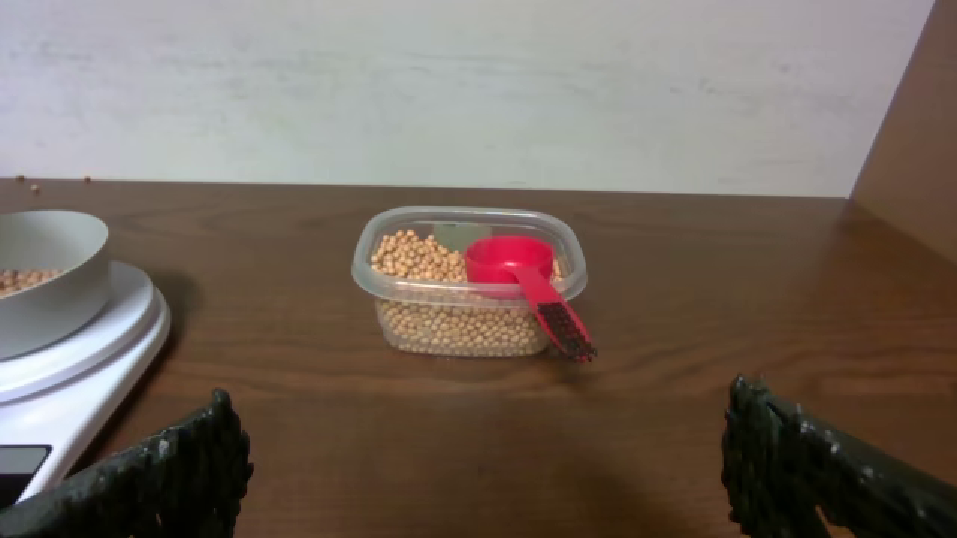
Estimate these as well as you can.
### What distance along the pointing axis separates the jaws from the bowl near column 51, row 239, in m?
0.237 metres

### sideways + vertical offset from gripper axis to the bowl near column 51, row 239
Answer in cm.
29.4 centimetres left, then 5.0 centimetres down

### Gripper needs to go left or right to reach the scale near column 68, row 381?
left

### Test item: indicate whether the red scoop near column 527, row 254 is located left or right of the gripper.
right

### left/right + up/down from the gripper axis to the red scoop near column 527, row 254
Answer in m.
0.038 metres right, then 0.072 metres down

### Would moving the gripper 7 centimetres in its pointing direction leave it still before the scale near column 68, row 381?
yes

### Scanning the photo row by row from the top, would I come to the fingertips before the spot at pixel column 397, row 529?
yes

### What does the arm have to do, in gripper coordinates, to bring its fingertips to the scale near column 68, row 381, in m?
0.240 metres left, then 0.108 metres down, then 0.155 metres forward

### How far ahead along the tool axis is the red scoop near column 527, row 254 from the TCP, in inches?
10.3 inches

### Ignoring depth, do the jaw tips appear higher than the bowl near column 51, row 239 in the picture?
no

